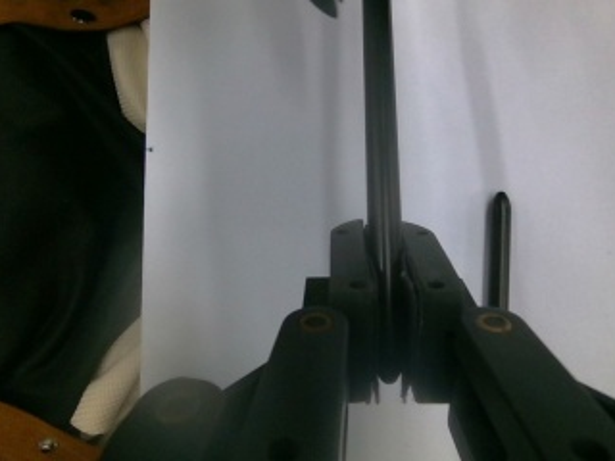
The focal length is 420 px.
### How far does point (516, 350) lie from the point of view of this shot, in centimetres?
The depth is 6.1 cm.

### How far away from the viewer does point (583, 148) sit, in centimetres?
I'd estimate 14.9 cm.

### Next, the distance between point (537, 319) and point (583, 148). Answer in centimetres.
About 6.7 cm.

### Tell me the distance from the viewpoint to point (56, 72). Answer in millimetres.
I'd estimate 253 mm.

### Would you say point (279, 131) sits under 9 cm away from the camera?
Nope.

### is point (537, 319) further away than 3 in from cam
Yep.

